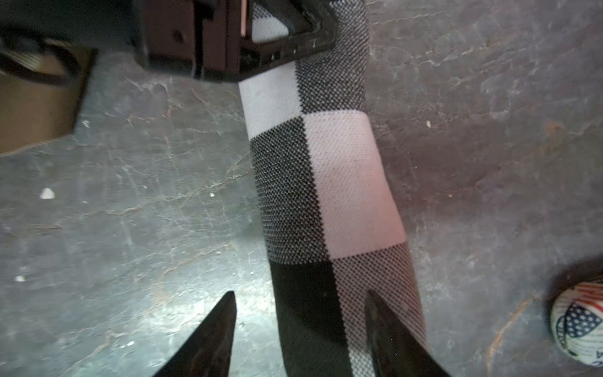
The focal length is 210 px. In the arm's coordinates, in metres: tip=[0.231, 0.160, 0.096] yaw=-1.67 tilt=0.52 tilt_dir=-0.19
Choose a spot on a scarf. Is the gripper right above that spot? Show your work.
Scarf: pixel (326, 183)
Going straight down, the gripper lands at: (297, 285)
Gap right in the picture ≈ 0.016 m
Gap up in the picture ≈ 0.053 m
Picture right, in the arm's axes = (cos(yaw), sin(yaw)) = (cos(-1.67), sin(-1.67)) = (-0.099, -0.995)
Picture up, in the arm's axes = (-sin(yaw), cos(yaw)) = (0.995, -0.099)
Move = gap right * picture right + gap up * picture up = 0.016 * (-0.099, -0.995) + 0.053 * (0.995, -0.099) = (0.051, -0.021) m
Target = tip + move = (0.231, 0.160) + (0.051, -0.021) = (0.282, 0.139) m
Length of the move = sqrt(0.051^2 + (-0.021)^2) = 0.055 m
Lined up (within 0.02 m)? 0.055 >= 0.02, so no
